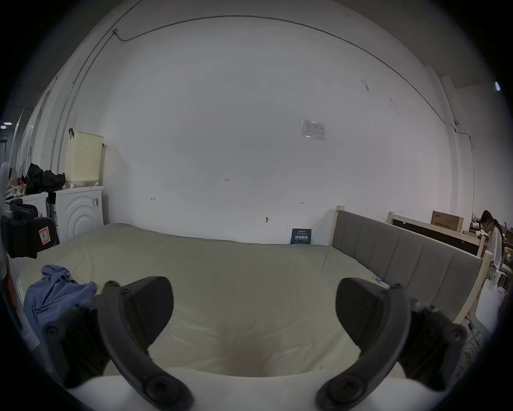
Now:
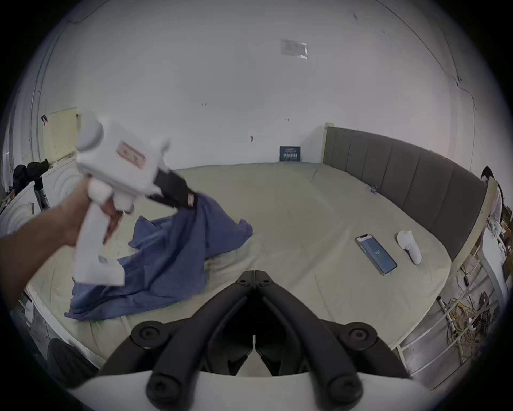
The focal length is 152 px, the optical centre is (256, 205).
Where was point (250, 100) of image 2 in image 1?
[269, 182]
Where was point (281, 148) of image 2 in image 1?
[294, 230]
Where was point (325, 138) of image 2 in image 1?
[335, 221]
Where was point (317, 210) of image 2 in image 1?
[326, 307]
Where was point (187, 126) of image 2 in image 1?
[207, 197]
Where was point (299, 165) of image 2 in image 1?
[310, 249]
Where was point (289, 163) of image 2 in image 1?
[300, 246]
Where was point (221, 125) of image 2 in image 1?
[240, 203]
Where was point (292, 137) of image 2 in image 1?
[304, 219]
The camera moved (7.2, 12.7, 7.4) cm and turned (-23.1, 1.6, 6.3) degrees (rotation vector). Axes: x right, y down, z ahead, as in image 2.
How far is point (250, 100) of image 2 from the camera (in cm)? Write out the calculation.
Same point in image 1: (269, 182)
Lens distortion: too large to triangulate
Depth ≈ 93.2 cm
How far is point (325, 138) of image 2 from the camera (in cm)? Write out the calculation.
Same point in image 1: (335, 221)
Lens distortion: too large to triangulate
Depth ≈ 106.2 cm
